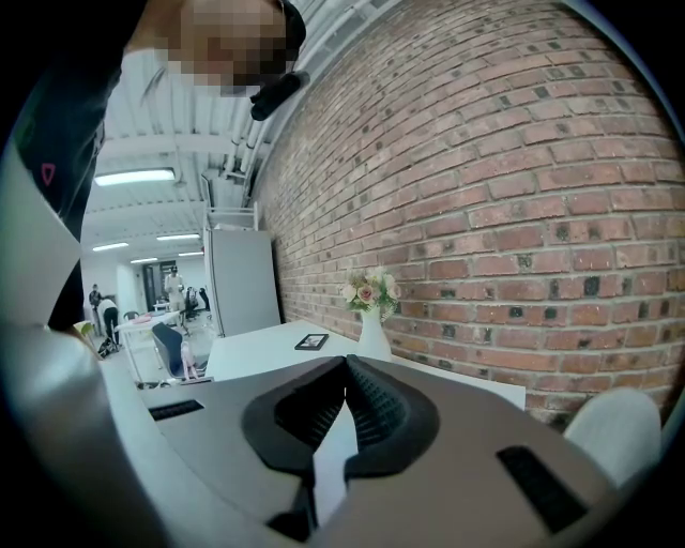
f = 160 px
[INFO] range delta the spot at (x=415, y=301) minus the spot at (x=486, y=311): 15.7 cm
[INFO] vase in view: yes
